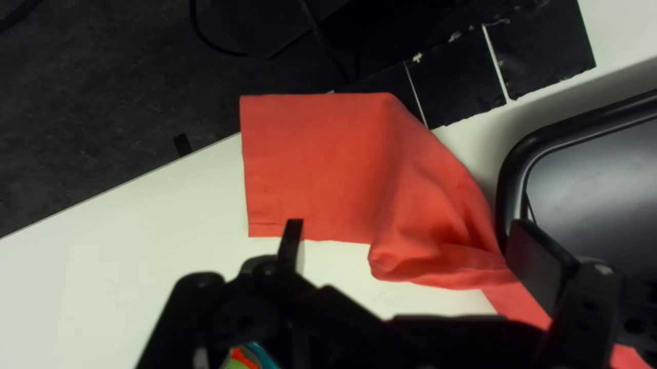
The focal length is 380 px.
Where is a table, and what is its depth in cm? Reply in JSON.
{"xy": [128, 220], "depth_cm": 32.3}
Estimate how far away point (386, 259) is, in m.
0.238
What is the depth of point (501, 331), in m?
0.091
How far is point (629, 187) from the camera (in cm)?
22.1
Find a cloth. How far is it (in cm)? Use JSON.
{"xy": [312, 166], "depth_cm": 27.3}
